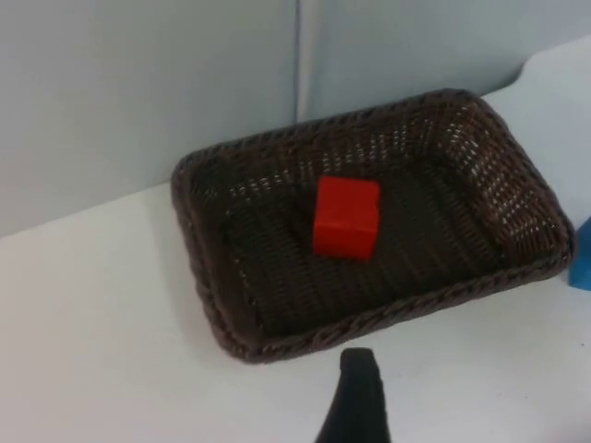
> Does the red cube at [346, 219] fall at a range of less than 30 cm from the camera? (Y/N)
N
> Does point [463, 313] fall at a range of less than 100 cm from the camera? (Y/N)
Y
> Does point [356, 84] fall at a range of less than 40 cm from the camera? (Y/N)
N
